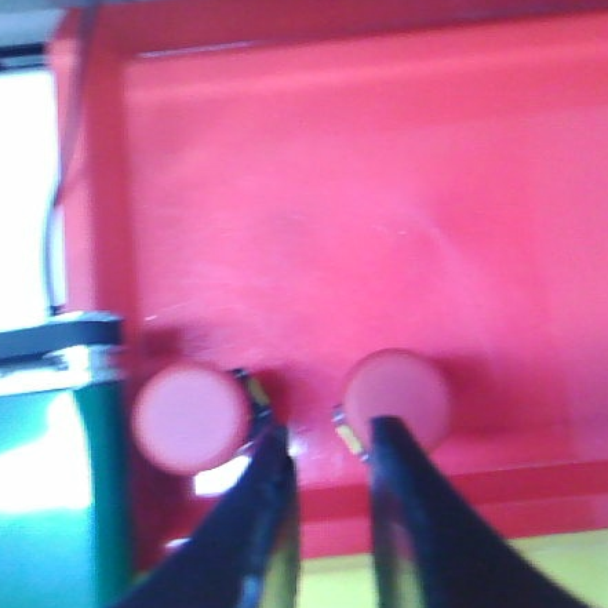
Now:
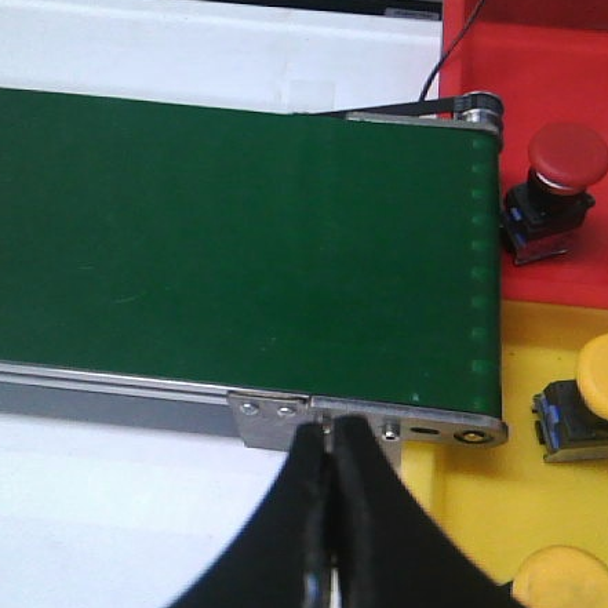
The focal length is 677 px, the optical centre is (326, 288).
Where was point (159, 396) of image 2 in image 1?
out of view
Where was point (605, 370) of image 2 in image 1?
out of view
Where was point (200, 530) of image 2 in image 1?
out of view
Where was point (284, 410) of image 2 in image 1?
out of view
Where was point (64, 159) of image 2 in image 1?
out of view
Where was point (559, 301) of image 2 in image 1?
hidden
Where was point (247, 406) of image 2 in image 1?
out of view
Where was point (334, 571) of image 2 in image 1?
on the gripper
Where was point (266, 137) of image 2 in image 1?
out of view
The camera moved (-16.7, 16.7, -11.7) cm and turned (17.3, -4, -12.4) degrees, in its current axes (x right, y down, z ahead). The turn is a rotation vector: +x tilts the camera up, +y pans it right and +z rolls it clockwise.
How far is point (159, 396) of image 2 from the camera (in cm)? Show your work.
Same point in image 1: out of view, so can't triangulate
Depth: about 28.8 cm
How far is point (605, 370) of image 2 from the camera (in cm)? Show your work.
Same point in image 1: out of view, so can't triangulate
Depth: about 27.1 cm
